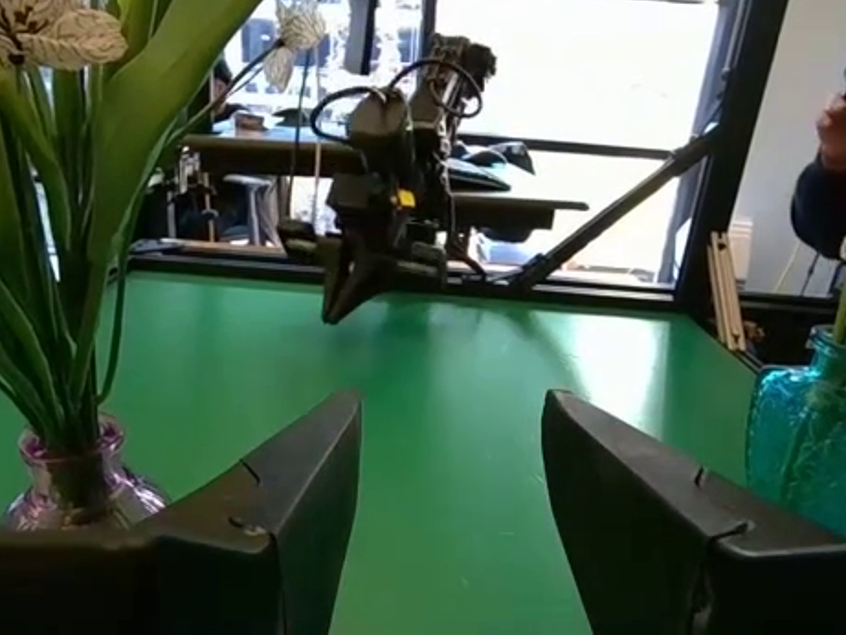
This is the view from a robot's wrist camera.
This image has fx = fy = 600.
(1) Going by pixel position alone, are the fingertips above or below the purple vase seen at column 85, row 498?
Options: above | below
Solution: above
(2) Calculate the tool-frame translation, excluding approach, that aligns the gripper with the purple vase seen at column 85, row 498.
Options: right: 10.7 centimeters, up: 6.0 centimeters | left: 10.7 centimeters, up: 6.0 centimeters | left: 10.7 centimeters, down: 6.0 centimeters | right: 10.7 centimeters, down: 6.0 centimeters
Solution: left: 10.7 centimeters, down: 6.0 centimeters
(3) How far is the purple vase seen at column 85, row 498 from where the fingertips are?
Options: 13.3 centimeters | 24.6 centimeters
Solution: 13.3 centimeters
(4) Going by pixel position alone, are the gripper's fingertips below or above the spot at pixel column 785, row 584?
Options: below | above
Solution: above
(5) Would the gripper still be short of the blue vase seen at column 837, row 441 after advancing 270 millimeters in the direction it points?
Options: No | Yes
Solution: No
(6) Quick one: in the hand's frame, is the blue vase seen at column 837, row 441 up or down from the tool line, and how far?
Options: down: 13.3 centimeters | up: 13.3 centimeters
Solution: down: 13.3 centimeters
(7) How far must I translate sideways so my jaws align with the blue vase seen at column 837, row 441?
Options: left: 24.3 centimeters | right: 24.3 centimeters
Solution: right: 24.3 centimeters
